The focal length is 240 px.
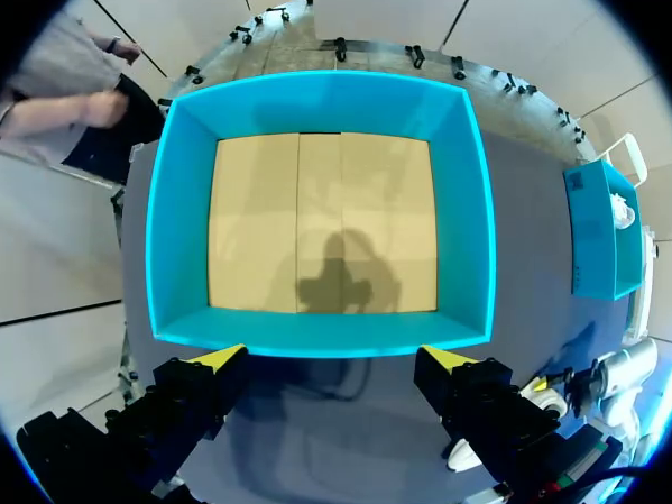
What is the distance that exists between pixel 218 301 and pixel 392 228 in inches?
11.36

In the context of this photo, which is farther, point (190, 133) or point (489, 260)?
point (190, 133)

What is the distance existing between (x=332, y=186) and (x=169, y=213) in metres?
0.228

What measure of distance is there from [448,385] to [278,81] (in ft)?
1.005

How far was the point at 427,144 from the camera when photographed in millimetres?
344

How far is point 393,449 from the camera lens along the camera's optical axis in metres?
0.333

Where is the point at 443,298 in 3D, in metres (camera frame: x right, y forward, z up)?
(0.158, 0.318, -0.066)

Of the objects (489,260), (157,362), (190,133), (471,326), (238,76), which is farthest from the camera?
(238,76)

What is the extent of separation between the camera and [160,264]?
21.8cm

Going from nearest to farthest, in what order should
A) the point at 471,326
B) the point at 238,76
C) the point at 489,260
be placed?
the point at 489,260
the point at 471,326
the point at 238,76

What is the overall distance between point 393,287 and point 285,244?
6.66 inches

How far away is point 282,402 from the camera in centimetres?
33.4

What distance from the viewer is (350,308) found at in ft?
1.104

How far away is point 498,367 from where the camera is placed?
0.065 metres

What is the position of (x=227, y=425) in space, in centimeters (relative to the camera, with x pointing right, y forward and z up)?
(-21.0, 33.1, -33.4)

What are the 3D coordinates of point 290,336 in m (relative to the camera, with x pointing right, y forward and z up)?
(-0.049, 0.240, -0.090)

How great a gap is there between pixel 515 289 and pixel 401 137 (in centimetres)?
34.1

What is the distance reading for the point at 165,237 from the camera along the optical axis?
0.228 meters

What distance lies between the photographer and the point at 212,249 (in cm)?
33.5

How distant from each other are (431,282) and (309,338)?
0.207 meters

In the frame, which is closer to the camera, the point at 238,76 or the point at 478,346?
the point at 478,346

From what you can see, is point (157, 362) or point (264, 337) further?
point (157, 362)

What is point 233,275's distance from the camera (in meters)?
0.335
